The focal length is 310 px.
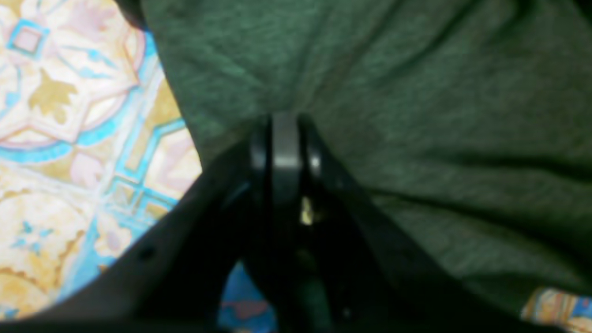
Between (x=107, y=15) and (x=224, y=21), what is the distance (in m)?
0.044

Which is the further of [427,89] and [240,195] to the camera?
[427,89]

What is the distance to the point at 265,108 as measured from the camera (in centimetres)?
12.2

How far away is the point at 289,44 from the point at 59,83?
87 mm

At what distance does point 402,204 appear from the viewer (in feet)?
0.416

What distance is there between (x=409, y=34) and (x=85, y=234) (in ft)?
0.480

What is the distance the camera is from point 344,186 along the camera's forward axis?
82 mm

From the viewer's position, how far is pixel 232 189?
0.270ft

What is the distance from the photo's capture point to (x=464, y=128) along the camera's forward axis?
0.421 feet

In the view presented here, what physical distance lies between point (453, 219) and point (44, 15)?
0.570 feet

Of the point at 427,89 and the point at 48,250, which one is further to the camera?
the point at 427,89

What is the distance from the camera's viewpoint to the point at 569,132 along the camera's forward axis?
13.1 centimetres

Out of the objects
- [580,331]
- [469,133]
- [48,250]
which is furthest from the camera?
[580,331]

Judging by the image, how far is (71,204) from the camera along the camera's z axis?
0.107m

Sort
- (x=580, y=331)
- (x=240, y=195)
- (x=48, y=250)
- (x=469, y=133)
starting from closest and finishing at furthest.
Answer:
(x=240, y=195) < (x=48, y=250) < (x=469, y=133) < (x=580, y=331)

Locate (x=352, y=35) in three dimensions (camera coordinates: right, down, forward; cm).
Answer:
(2.3, -5.3, 12.6)

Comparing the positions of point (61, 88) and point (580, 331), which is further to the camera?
point (580, 331)

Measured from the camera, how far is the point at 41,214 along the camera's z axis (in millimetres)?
105

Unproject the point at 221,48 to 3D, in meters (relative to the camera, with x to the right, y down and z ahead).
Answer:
(-0.029, -0.046, 0.119)

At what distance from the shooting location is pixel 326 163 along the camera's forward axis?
90 mm

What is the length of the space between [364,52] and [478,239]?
85 mm

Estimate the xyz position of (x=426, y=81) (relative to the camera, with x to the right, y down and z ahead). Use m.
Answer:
(0.053, -0.035, 0.129)

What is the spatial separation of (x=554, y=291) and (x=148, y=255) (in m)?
0.174
